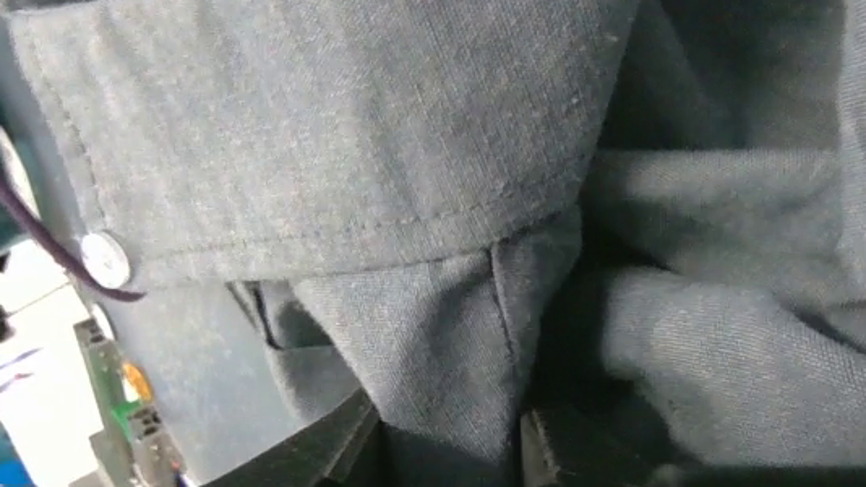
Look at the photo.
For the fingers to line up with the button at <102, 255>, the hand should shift 2.6 inches to the left.
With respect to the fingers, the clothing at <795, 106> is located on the right.
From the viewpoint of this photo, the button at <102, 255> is 5.1 inches away.
